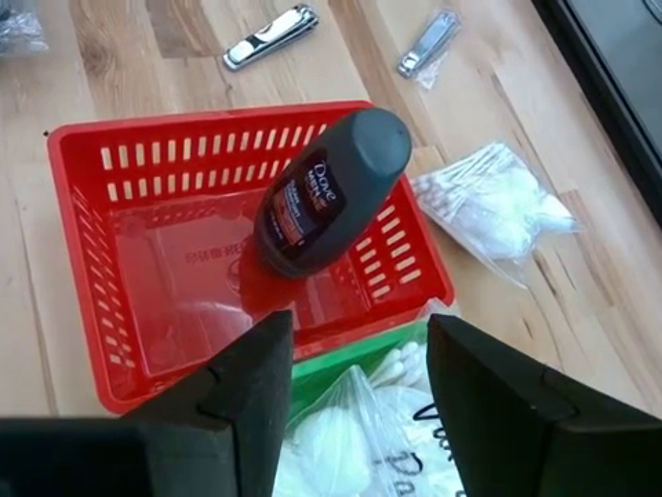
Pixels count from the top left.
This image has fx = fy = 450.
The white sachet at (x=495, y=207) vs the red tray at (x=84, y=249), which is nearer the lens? The red tray.
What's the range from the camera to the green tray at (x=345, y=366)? Around 0.183 m.
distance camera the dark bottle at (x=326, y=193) Around 0.170 m.
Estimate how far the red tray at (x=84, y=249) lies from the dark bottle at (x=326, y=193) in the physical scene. Around 0.093 m.
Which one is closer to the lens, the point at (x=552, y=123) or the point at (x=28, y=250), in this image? The point at (x=28, y=250).
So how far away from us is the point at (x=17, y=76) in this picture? Around 0.231 m.
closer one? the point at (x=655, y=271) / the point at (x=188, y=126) The point at (x=188, y=126).
